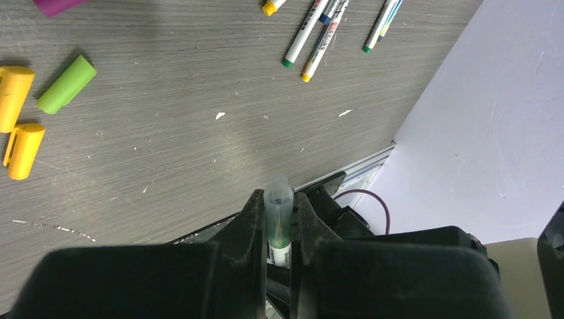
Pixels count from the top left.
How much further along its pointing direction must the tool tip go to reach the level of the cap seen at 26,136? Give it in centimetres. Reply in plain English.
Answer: The cap seen at 26,136 is 4.3 centimetres ahead.
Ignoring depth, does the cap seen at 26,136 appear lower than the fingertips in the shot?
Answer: No.
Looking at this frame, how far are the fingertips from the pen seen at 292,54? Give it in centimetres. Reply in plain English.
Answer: 18.0 centimetres, roughly.
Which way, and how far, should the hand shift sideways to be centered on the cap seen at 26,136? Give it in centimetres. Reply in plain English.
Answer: 15.7 centimetres left, more or less.
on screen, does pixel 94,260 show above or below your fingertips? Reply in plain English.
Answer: In the photo, pixel 94,260 is below the fingertips.
